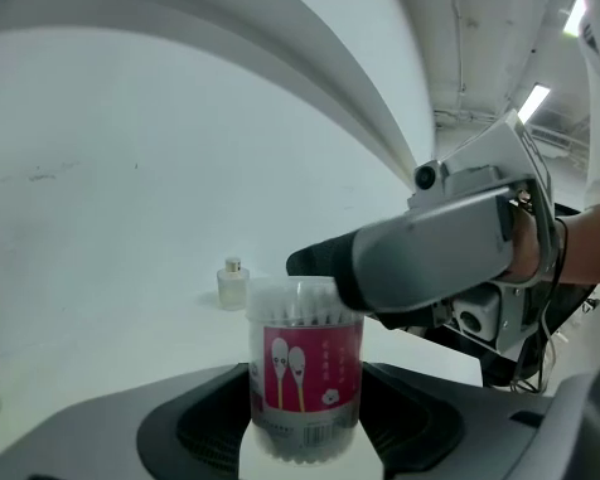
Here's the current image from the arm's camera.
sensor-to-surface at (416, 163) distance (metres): 1.69
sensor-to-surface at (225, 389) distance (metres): 0.05
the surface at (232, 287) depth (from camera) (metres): 0.35
